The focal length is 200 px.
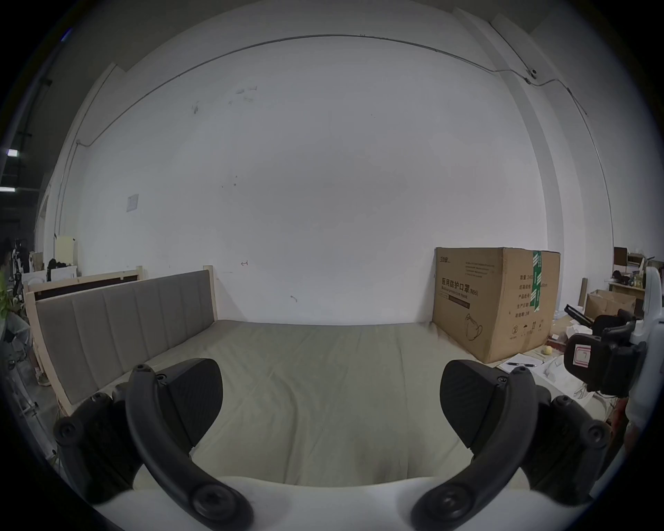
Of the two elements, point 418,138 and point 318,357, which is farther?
point 418,138

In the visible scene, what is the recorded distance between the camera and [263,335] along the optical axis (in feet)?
3.31

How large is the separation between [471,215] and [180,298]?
6.295 feet

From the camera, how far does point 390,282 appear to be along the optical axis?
1.20 m

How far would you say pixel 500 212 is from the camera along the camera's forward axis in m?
1.14

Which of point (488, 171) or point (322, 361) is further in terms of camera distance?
point (488, 171)

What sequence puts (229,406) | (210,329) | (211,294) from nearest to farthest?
(229,406), (210,329), (211,294)

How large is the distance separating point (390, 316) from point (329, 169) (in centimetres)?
102.8

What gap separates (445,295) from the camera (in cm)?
104.1

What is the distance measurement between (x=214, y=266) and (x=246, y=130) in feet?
3.38

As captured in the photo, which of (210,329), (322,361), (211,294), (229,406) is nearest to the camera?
(229,406)

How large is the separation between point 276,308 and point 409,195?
1130 mm

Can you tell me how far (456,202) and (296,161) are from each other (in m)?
1.13

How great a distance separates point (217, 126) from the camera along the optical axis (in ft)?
3.73

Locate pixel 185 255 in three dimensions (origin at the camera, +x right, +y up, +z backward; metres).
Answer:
(-1.108, 0.078, -1.211)

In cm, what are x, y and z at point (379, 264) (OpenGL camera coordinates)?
(28.9, 1.3, -119.3)

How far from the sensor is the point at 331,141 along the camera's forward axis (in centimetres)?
114.1

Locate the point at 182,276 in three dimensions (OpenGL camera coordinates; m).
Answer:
(-0.832, -0.057, -0.887)

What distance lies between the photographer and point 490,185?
1126 millimetres

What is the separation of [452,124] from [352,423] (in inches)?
75.82

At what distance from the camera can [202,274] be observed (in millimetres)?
1073

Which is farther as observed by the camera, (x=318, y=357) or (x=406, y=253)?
(x=406, y=253)

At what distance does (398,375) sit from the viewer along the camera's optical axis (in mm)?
631
